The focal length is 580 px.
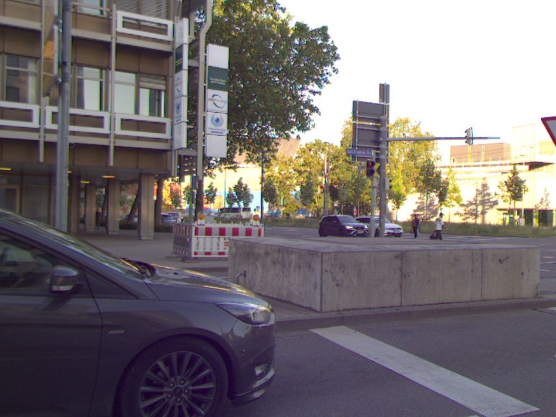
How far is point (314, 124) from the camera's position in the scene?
34.4 m

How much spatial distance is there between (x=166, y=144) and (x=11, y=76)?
875cm

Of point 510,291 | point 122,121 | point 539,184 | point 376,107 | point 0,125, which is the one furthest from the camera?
point 539,184

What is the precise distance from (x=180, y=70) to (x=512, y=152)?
2489 inches

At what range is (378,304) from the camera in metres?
7.57

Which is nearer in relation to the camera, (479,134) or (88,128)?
(88,128)

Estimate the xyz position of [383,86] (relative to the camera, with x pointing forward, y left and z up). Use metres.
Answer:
(27.68, -5.18, 5.70)

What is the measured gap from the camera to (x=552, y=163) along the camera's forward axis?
74045mm

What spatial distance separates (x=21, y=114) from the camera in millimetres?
23756

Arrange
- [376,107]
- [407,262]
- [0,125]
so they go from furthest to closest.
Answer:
1. [376,107]
2. [0,125]
3. [407,262]

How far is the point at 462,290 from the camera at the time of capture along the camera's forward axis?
322 inches

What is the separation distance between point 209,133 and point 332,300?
21403 millimetres

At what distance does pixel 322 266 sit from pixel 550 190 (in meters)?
75.9

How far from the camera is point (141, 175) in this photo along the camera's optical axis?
1132 inches

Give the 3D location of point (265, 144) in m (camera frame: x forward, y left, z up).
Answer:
(49.08, 0.93, 5.22)

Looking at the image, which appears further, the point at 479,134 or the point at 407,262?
the point at 479,134

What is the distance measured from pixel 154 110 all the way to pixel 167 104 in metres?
2.99

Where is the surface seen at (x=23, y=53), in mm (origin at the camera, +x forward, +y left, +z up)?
(23919, 9796, 5805)

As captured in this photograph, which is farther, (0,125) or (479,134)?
(479,134)

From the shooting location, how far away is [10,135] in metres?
23.4

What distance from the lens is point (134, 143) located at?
24.6 metres

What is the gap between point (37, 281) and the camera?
3.23 m

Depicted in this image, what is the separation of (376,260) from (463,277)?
1.56 metres
